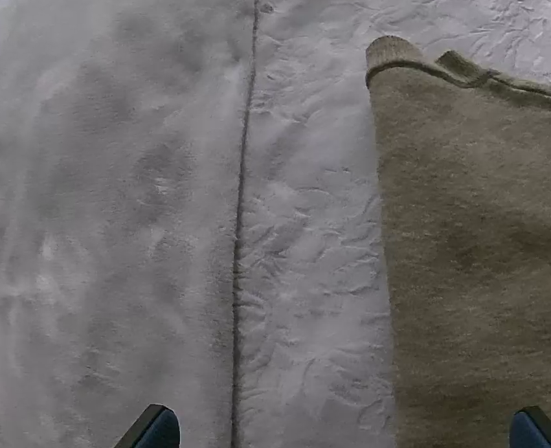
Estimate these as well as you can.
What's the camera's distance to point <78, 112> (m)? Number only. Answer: 0.296
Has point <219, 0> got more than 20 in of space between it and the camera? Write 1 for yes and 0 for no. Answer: 0
